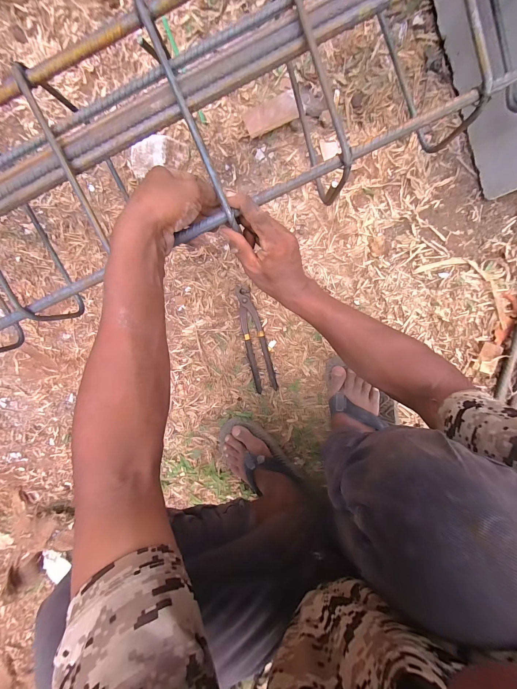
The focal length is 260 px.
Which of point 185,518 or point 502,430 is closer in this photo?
point 502,430

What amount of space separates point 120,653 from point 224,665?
19.2cm

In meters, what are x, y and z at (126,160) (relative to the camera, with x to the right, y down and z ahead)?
(-0.254, -0.354, 0.505)

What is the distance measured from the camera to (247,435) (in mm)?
547

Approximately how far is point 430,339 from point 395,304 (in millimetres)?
100

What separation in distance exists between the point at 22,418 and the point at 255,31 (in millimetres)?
790

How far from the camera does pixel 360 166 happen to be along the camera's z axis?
1.613 ft

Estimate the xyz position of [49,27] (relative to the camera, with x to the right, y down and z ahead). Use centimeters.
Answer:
(-38.5, -58.3, 48.3)

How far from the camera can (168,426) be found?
57.9 centimetres

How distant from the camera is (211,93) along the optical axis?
0.286 m

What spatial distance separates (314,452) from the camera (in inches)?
22.60

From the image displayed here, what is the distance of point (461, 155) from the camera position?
18.97 inches

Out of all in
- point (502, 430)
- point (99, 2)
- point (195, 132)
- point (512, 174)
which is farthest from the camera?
point (99, 2)

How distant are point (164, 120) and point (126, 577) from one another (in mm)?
420

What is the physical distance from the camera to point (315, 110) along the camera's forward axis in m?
0.482

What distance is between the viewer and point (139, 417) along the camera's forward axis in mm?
221

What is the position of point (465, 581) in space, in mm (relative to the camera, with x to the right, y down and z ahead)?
(112, 128, 141)

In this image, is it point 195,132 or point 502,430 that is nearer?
point 502,430

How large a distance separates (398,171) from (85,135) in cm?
50.6

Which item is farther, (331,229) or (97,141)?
(331,229)

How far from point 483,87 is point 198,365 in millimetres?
553

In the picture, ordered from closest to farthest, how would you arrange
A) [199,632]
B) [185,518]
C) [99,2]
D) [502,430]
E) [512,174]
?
[199,632] < [502,430] < [185,518] < [512,174] < [99,2]

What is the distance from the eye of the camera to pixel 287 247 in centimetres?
31.3
